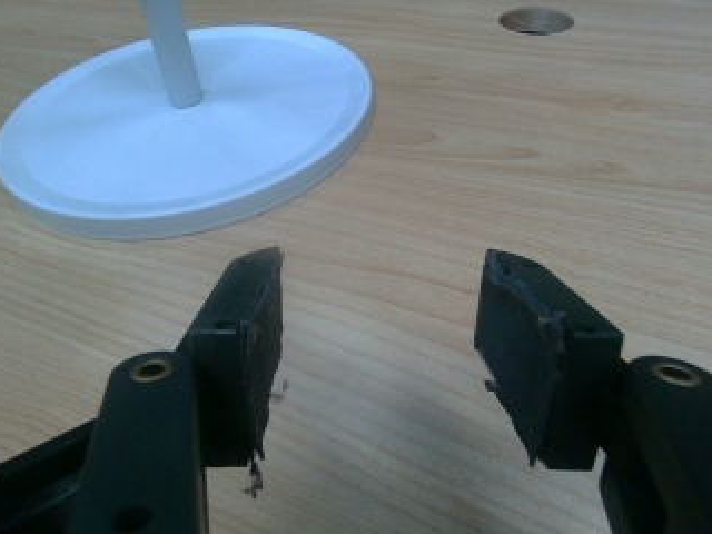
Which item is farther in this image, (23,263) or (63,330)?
(23,263)

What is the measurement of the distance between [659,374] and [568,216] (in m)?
0.151

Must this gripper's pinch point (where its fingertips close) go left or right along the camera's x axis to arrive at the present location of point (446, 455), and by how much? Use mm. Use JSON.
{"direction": "right", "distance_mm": 23}

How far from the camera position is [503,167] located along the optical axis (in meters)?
0.233

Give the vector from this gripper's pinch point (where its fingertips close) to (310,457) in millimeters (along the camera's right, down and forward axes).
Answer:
(-17, 50, 29)

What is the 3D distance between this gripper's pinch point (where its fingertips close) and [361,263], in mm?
82

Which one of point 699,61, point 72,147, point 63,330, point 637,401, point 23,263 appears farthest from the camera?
point 699,61

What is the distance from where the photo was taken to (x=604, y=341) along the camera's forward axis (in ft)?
0.236

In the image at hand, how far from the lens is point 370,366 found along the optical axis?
0.532ft

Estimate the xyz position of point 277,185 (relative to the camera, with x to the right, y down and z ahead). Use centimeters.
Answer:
(-3.6, -3.6, 21.5)

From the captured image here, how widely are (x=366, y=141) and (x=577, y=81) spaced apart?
13.5 cm

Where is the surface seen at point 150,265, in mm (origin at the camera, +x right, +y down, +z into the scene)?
(-87, 0, 199)

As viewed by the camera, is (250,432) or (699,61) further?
(699,61)

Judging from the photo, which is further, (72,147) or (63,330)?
(72,147)

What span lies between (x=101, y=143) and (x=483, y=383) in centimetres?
22.4

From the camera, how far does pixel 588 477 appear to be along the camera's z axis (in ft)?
0.444

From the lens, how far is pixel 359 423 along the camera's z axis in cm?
14.8

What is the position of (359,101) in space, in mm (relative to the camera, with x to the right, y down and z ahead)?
(2, -89, 260)

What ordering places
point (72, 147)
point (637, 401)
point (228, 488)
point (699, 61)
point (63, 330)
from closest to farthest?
point (637, 401)
point (228, 488)
point (63, 330)
point (72, 147)
point (699, 61)

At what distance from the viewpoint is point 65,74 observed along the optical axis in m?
0.306

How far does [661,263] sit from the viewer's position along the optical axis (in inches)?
7.38

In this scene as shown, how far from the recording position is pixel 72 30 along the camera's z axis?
1.294ft

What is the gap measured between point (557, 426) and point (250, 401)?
48 millimetres

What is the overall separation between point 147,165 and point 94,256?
55mm

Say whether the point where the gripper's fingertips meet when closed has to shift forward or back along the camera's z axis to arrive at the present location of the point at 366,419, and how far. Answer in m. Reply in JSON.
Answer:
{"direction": "forward", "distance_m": 0.037}

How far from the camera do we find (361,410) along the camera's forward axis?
151 millimetres

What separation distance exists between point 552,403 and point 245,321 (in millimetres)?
49
